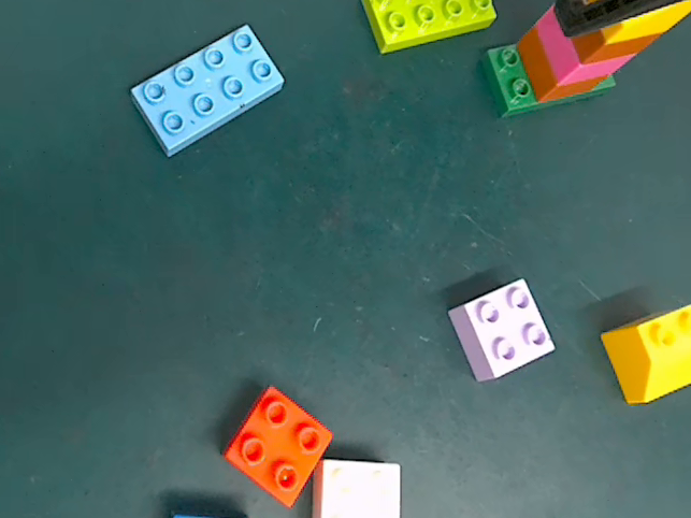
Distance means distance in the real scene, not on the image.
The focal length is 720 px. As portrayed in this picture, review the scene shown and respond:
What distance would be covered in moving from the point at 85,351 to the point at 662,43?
1.062 ft

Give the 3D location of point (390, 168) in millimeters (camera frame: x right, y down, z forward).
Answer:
(19, -41, 338)

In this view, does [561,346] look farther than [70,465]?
Yes

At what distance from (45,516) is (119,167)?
0.442 feet

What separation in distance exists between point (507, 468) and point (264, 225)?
0.143m

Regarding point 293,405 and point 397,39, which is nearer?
point 293,405

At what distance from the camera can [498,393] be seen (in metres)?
0.328

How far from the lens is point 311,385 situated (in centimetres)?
30.7

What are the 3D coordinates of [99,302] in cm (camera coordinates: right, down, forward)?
(-10.3, 1.6, 29.3)

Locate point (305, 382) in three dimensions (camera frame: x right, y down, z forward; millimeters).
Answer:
(-18, 48, 307)

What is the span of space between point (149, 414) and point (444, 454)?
0.125 metres

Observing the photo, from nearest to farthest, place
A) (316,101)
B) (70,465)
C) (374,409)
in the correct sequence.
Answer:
1. (70,465)
2. (374,409)
3. (316,101)

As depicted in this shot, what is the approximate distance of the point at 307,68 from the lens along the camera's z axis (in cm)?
33.8

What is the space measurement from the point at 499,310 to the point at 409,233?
51mm

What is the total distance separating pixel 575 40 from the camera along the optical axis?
0.321 meters

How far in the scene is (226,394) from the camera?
0.976ft

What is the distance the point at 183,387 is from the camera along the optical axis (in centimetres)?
29.4

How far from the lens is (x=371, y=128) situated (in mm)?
339

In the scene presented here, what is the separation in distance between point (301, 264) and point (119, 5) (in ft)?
0.460

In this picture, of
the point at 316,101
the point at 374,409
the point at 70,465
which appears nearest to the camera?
the point at 70,465

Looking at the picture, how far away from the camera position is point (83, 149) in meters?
0.303

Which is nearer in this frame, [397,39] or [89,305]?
[89,305]

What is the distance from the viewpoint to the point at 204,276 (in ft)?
1.002
